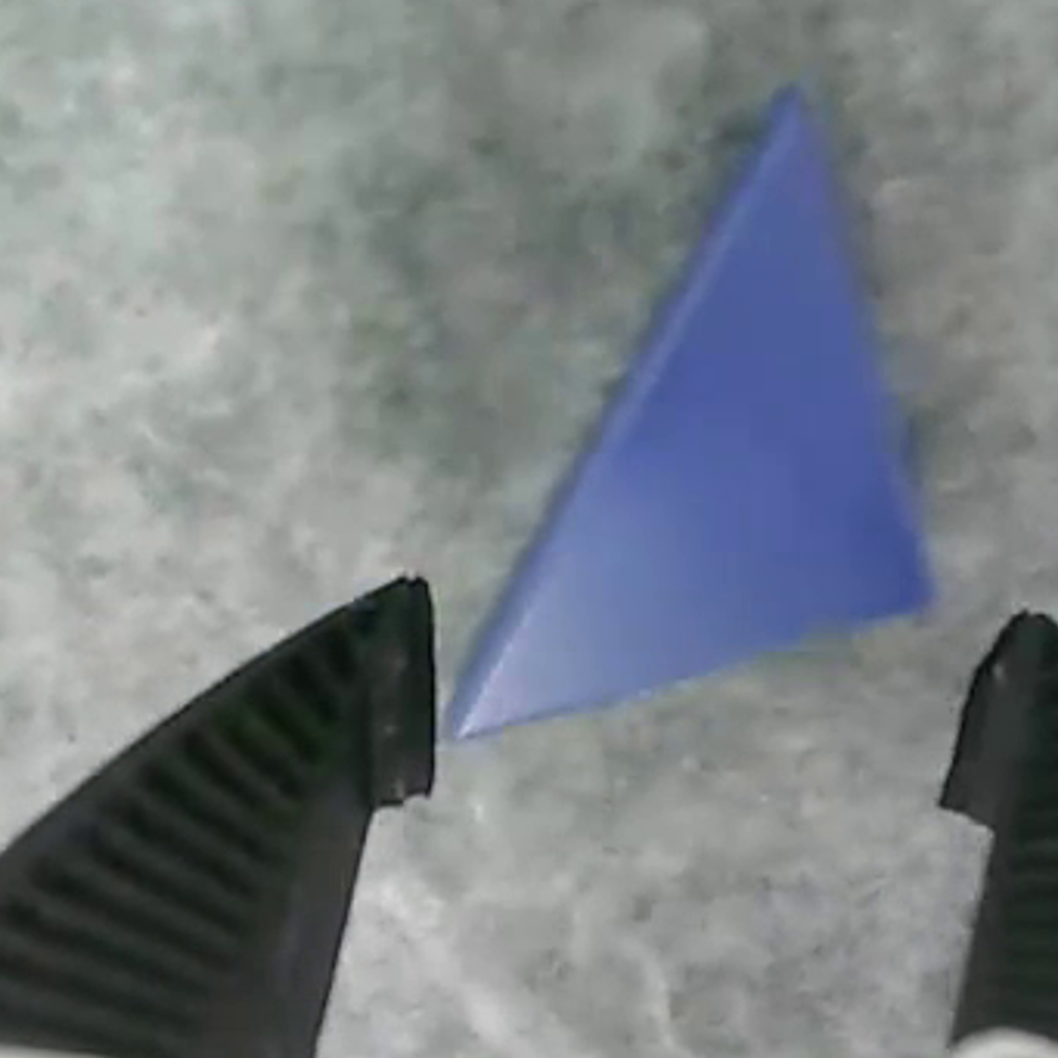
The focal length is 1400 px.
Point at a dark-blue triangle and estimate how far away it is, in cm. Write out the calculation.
Location: (736, 451)
Edge pixels: (608, 404), (928, 582)
Size in the image = √((928 − 608)² + (582 − 404)²) = 366 px
Physical size ≈ 3.3 cm
Depth = focal length × physical size ÷ size in the image = 1400 × 3.3 ÷ 366 = 12.6 cm
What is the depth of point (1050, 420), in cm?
13.0
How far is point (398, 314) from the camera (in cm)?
12.9
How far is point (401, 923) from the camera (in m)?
0.150
